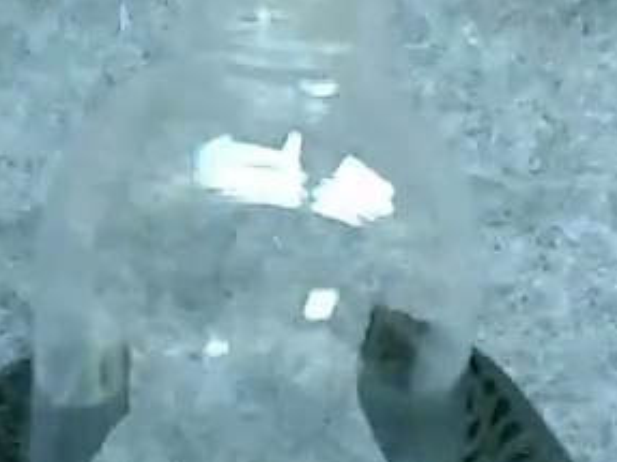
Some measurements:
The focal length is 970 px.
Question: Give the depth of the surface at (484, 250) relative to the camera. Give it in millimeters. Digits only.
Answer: 148

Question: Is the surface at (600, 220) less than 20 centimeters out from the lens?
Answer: Yep

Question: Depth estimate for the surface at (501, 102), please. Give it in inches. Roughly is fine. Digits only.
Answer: 6

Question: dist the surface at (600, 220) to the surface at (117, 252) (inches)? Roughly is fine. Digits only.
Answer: 3

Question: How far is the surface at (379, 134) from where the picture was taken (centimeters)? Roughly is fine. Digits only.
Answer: 14

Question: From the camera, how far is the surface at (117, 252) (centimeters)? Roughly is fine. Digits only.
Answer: 14

